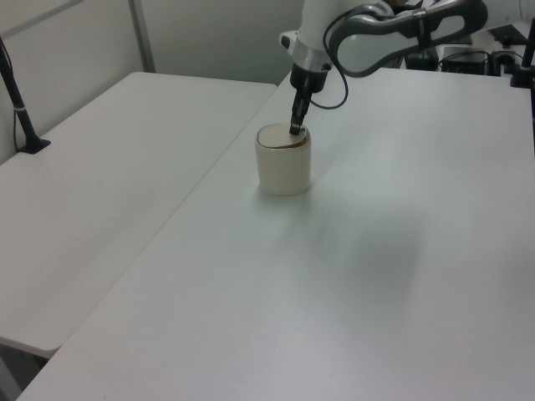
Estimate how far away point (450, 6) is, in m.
0.81
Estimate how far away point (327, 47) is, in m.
0.98
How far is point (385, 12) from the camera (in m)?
0.93
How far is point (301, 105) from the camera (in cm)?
107.3
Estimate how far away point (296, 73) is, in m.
1.05
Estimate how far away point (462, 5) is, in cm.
80.5
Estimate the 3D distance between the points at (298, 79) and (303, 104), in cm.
5.3
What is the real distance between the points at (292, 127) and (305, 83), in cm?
13.1
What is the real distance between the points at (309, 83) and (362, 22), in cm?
20.2
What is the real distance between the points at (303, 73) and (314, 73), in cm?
2.7
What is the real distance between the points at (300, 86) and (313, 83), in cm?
2.9
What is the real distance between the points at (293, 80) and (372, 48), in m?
0.23
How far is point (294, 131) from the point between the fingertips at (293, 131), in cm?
1.7
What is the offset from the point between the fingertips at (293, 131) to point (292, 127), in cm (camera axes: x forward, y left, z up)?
-2.4, 0.3, 0.6
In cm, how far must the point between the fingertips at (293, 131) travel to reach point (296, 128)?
2.5
